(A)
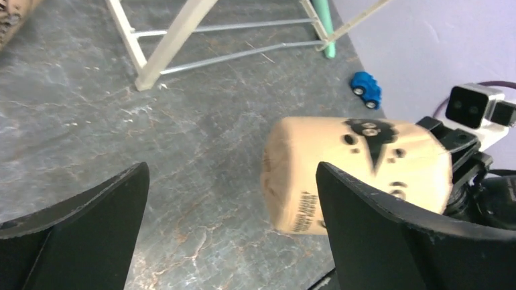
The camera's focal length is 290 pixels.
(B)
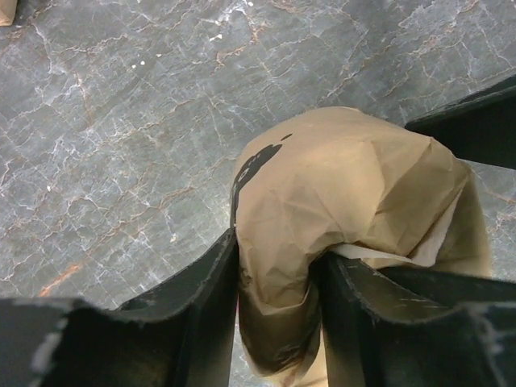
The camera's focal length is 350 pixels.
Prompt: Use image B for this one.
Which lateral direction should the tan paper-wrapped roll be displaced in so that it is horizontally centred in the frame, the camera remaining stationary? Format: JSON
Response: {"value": "left"}

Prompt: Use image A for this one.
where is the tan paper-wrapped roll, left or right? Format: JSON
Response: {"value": "right"}

